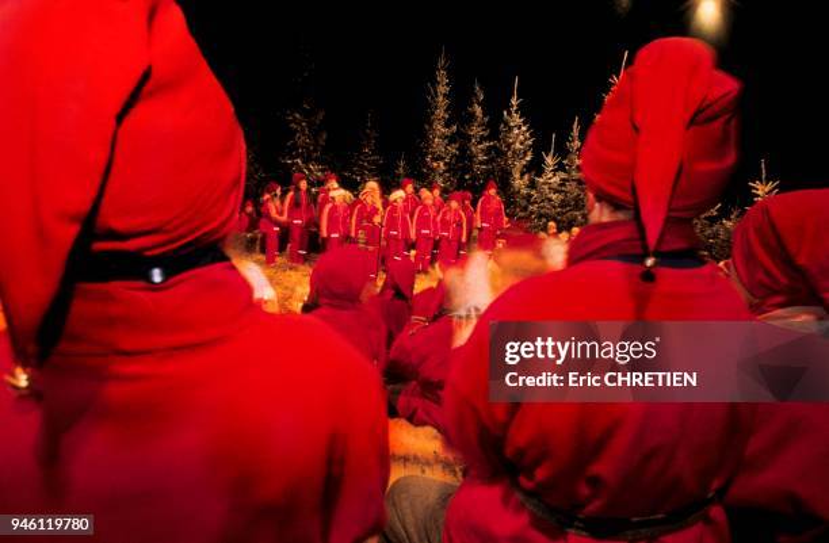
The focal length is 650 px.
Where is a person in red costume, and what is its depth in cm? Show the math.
Pixel: (423, 359)
Edges: (416, 425), (430, 289)
Size in the image = sqrt((430 - 416)^2 + (425 - 289)^2) = 137 px
Real size: about 66.9 cm
Distance from the camera = focal length * real size / size in the image = 650 * 66.9 / 137 = 317.4 cm
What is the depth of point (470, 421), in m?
1.388
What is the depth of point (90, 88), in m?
0.933
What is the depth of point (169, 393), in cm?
102.3
